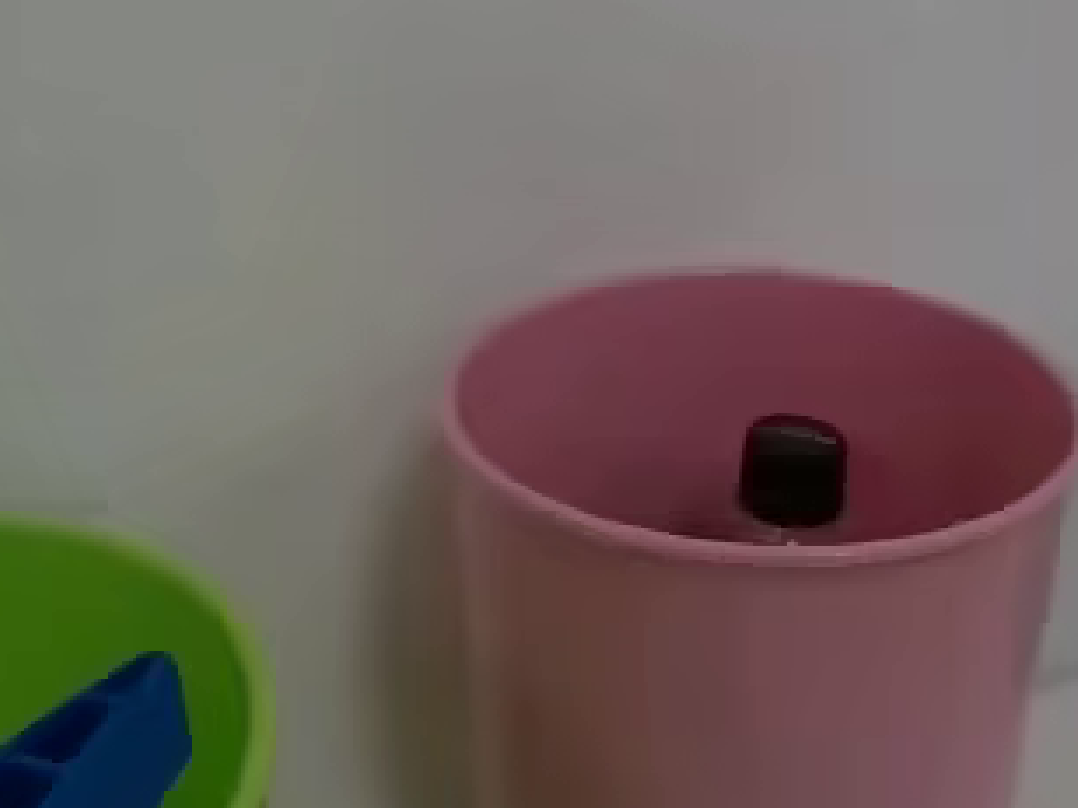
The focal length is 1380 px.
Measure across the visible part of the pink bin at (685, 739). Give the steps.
Real size ≈ 14.3 cm
Edge pixels: (476, 700), (1009, 801)
Size in pixels = sqrt((1009 - 476)^2 + (801 - 700)^2) = 542 px
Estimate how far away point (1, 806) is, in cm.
12.9
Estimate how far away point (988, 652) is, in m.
0.32
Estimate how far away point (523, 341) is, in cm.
39.1
